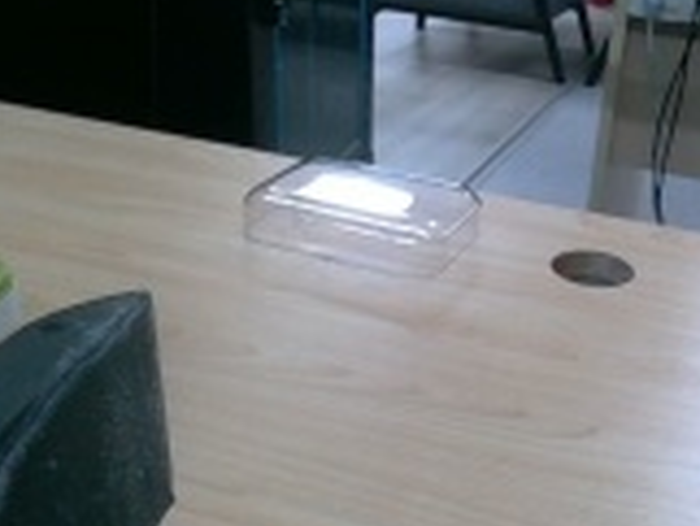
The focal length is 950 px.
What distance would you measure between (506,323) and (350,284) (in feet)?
0.294

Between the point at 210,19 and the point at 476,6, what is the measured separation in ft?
4.757

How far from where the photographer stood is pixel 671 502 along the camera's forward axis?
342 millimetres

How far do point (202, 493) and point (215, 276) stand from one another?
0.178 m

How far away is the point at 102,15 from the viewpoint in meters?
1.340

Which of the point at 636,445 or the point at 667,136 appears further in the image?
the point at 667,136

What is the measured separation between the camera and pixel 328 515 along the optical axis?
341mm

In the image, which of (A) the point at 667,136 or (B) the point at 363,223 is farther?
(A) the point at 667,136

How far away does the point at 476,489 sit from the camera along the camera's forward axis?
13.86 inches

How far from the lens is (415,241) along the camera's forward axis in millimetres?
528

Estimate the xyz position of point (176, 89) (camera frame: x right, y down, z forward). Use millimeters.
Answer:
(-240, -246, 1410)

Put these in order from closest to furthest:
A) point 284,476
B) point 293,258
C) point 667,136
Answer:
point 284,476
point 293,258
point 667,136

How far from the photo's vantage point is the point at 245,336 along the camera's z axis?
45.8cm

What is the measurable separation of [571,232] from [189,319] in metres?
0.235

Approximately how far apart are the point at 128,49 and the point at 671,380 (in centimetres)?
110.4

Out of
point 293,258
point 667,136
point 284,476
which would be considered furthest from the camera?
point 667,136

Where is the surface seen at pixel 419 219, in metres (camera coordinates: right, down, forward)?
(0.041, -0.025, 0.540)

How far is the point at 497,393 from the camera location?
41.1cm

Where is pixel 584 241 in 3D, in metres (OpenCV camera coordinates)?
(0.142, -0.013, 0.556)

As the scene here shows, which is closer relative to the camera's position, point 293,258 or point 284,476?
point 284,476

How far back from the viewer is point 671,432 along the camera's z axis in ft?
1.252

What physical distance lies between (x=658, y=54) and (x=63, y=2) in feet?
2.555

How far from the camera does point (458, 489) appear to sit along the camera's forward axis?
13.87 inches
